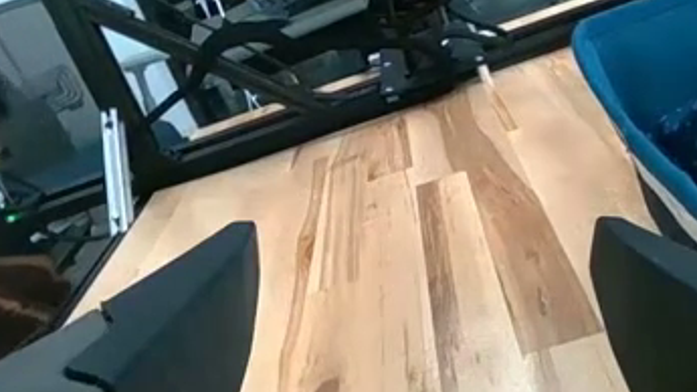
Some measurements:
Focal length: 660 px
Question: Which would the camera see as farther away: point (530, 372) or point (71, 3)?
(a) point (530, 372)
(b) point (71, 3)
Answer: b

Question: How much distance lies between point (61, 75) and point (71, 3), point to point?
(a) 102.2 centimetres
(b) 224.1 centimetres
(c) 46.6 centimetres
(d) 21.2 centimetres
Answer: b

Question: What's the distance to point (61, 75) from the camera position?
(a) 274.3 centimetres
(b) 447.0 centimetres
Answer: a

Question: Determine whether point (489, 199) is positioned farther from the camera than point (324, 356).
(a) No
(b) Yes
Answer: b

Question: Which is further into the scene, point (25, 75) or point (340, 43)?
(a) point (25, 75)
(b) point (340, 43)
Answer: a

